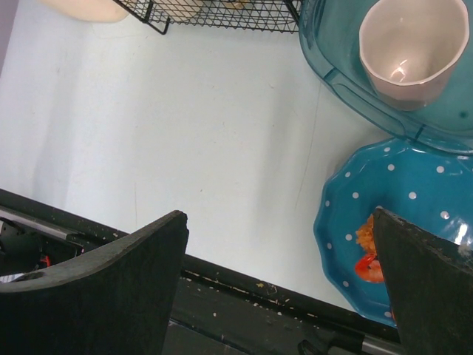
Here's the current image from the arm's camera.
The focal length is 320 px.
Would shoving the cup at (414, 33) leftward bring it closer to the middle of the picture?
Yes
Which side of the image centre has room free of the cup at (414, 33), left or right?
Left
